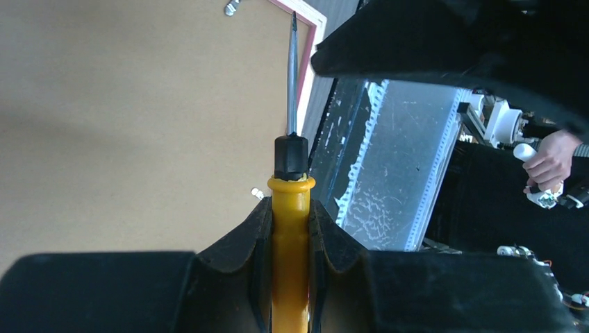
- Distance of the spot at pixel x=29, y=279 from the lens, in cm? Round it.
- 3 cm.
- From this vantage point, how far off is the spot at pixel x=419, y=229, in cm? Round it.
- 81 cm.
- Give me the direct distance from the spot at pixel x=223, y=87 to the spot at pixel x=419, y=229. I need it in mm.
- 706 mm.
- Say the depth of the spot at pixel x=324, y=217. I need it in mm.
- 113 mm.
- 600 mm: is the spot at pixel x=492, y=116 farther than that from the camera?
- Yes.
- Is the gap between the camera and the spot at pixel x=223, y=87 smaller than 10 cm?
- No.
